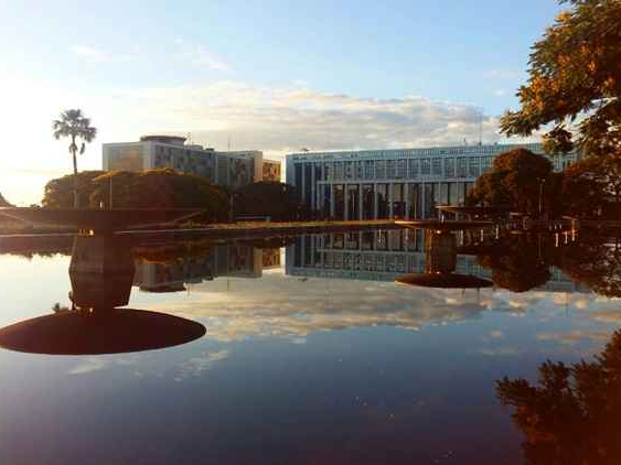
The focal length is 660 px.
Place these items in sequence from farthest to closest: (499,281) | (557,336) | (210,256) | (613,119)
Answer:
(210,256) > (499,281) > (613,119) > (557,336)

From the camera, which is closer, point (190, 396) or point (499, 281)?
point (190, 396)

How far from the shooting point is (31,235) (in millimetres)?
29550

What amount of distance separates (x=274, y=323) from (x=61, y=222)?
5.27 m

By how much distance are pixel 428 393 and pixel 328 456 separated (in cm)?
182

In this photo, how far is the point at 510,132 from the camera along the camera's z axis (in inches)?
501

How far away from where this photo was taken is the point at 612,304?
12.2 meters

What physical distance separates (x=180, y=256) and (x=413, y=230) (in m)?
42.9

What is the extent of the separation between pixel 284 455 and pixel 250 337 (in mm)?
4291

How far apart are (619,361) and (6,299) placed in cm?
1016

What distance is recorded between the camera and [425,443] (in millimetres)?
4795

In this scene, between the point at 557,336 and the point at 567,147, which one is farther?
the point at 567,147

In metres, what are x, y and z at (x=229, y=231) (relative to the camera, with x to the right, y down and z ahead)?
(-4.99, -0.03, 40.65)

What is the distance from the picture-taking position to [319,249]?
3052 centimetres

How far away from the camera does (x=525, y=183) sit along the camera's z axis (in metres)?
65.3

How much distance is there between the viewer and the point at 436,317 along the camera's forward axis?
34.3ft

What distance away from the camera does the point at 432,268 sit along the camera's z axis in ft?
63.7

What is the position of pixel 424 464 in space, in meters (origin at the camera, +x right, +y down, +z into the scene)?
(0.75, 1.53, 4.40)

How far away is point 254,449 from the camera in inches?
181

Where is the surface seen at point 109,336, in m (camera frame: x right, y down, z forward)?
(-2.58, 1.34, 8.38)

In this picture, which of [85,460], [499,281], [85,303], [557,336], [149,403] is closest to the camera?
[85,460]

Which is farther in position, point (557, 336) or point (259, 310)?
point (259, 310)

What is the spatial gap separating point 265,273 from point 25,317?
8895mm
